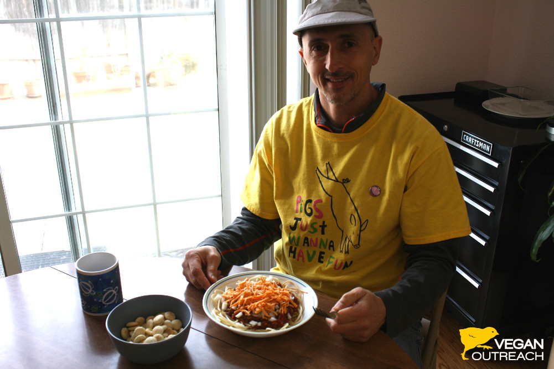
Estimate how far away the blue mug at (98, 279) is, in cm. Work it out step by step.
Endpoints: (98, 252), (98, 315)
Real size ≈ 14.2 cm
Size in pixels = 315 - 252 = 63 px
Focal length ≈ 460 px
Distance = focal length · real size / size in pixels = 460 · 14.2 / 63 = 103.7 cm
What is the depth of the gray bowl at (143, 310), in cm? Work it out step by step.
Endpoints: (105, 326), (190, 326)
Real size ≈ 17.2 cm
Size in pixels = 190 - 105 = 85 px
Distance = focal length · real size / size in pixels = 460 · 17.2 / 85 = 93.1 cm
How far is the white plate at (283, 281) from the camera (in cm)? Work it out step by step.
Endpoints: (202, 303), (317, 303)
Real size ≈ 27.0 cm
Size in pixels = 317 - 202 = 115 px
Distance = focal length · real size / size in pixels = 460 · 27.0 / 115 = 108.0 cm
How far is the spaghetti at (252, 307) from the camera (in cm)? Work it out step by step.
Endpoints: (211, 297), (301, 310)
Real size ≈ 20.4 cm
Size in pixels = √((301 - 211)² + (310 - 297)²) = 91 px
Distance = focal length · real size / size in pixels = 460 · 20.4 / 91 = 103.1 cm
